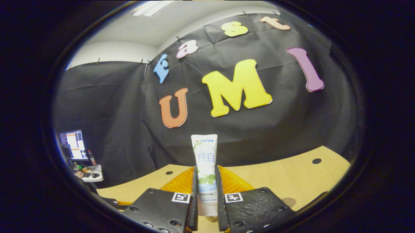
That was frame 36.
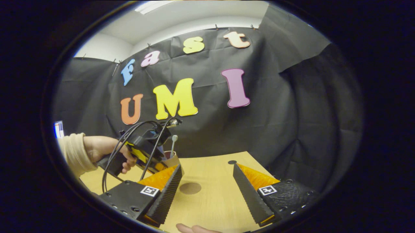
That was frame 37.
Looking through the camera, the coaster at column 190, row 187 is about 13.2 in away.
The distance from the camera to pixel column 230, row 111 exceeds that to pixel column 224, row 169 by 7.7 in.
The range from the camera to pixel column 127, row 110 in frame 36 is 34.9 in.
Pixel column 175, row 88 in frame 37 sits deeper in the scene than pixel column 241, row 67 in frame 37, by 4.7 in.
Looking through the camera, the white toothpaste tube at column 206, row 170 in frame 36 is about 4.4 in away.
